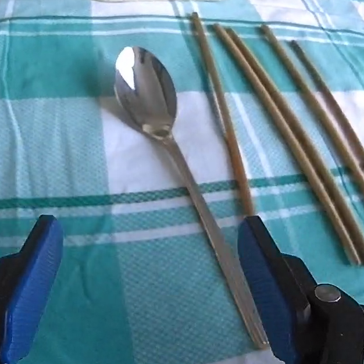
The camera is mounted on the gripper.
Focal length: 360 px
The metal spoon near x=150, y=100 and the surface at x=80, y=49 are 8.3 cm apart.
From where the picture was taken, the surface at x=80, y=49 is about 25.4 cm away.
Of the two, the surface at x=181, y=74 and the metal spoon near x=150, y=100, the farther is the surface at x=181, y=74.
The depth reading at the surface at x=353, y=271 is 20.2 cm.
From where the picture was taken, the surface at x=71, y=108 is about 22.3 cm away.
